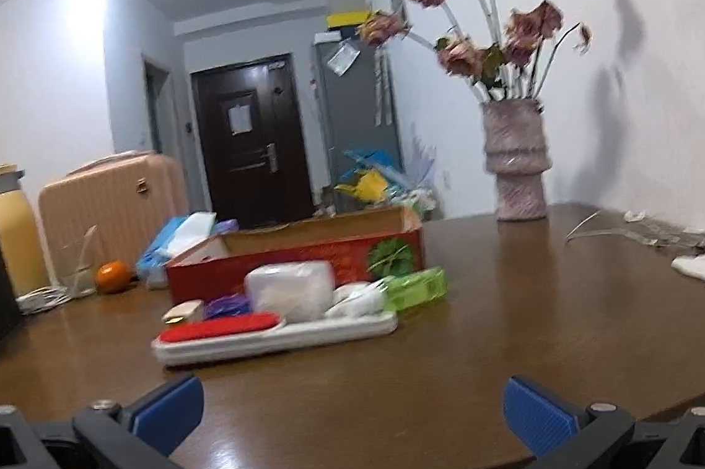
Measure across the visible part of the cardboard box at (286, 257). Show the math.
Actual size: about 31.6 cm
Edges: (167, 276), (421, 237)
Apparent size = sqrt((421 - 167)^2 + (276 - 237)^2) = 257 px
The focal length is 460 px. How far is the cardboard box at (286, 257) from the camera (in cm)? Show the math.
Distance from the camera = focal length * actual size / apparent size = 460 * 31.6 / 257 = 56.6 cm
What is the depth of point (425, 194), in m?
2.434
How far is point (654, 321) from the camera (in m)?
0.350
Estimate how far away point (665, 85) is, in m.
0.597
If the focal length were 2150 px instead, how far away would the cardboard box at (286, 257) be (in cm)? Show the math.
Distance from the camera = focal length * actual size / apparent size = 2150 * 31.6 / 257 = 264.4 cm
